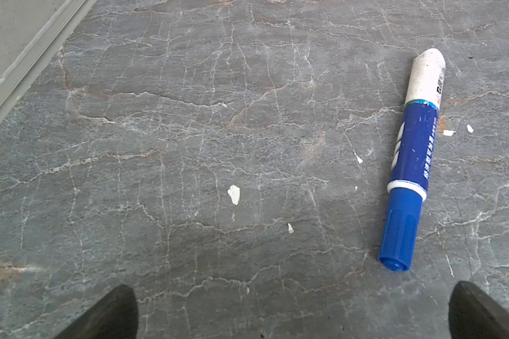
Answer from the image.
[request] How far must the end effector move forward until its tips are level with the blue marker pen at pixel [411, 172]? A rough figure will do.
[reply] 3 in from the fingertips.
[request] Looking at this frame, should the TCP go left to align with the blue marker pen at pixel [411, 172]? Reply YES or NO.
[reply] NO.
